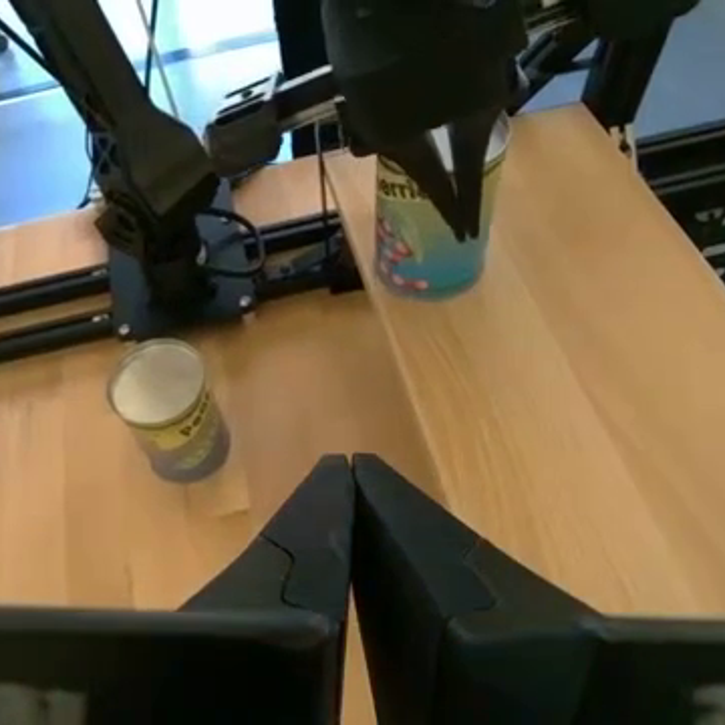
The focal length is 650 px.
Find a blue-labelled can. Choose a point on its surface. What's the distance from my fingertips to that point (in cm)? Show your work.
Where the fingertips would meet: at (346, 483), depth ~ 11.0 cm
Blue-labelled can: at (162, 395), depth ~ 43.4 cm
Forward = object depth - fingertip depth = 43.4 - 11.0 = 32.4 cm
Right of the fingertips ~ -9.2 cm
Down from the fingertips ~ -0.2 cm
Straight-line distance = sqrt(forward**2 + right**2 + down**2) = sqrt(32.4**2 + (-9.2)**2 + (-0.2)**2) = 33.7 cm
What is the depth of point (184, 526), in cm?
48.5
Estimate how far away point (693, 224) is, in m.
0.628
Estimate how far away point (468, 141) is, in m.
0.269
